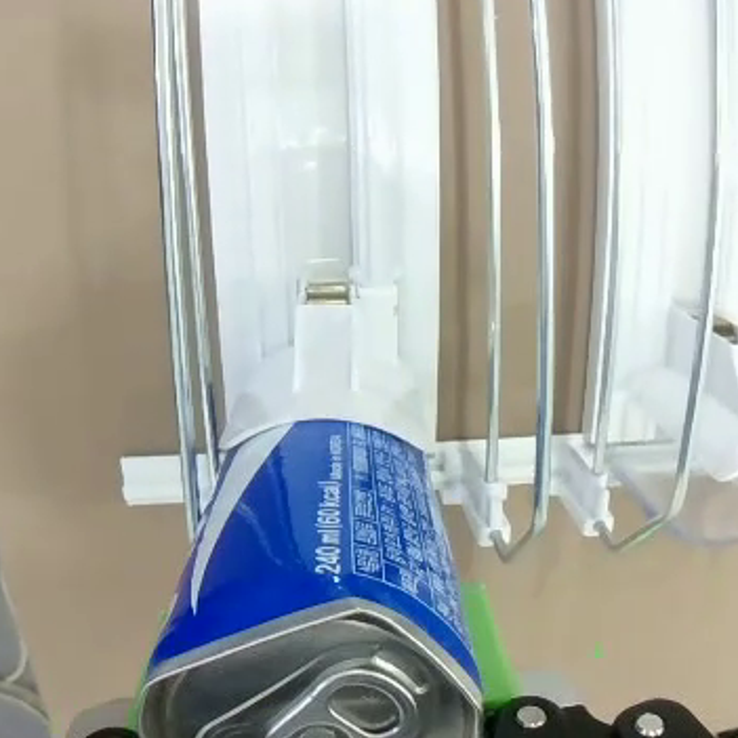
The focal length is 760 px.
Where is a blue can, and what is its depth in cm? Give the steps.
Position in the image: (326, 579)
Edge pixels: (145, 676), (458, 601)
Apparent size = √((458 - 145)² + (676 - 601)²) = 322 px
True size ≈ 4.8 cm
Depth = focal length × true size / apparent size = 760 × 4.8 / 322 = 11.3 cm
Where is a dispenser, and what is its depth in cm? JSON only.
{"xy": [335, 202], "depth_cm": 20.7}
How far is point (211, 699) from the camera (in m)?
0.104
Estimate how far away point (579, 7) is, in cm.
18.9
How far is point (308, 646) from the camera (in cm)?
10.2
